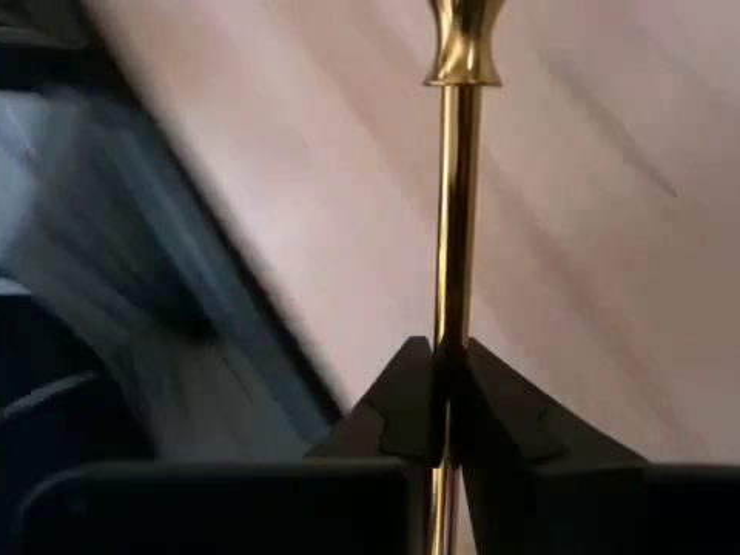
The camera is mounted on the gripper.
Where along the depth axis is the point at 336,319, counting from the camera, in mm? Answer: around 161 mm
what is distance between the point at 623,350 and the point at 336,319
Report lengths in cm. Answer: around 8.5 cm
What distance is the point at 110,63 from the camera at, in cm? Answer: around 20.2 cm
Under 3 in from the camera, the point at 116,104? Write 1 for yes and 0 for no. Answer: 0
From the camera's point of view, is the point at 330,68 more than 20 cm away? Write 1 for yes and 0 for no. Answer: 0
